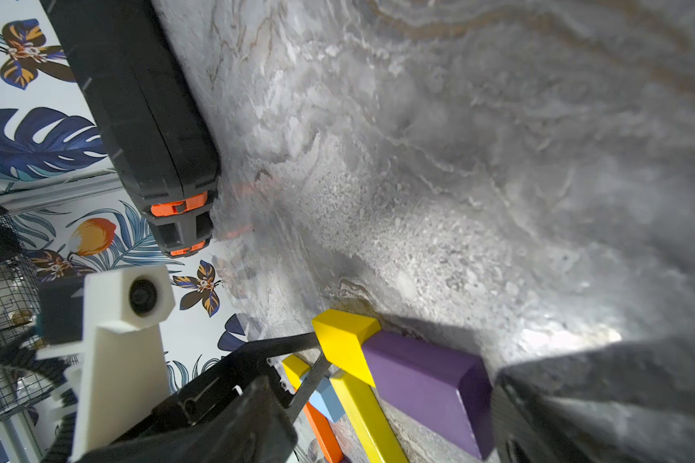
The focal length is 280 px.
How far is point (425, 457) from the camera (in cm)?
16.2
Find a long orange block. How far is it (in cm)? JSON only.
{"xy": [328, 444], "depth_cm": 32.0}
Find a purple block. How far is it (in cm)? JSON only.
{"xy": [431, 380], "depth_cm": 10.1}
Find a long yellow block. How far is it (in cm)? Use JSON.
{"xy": [295, 368], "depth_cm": 30.6}
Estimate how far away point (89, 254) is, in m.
0.635
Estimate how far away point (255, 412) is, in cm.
8.4
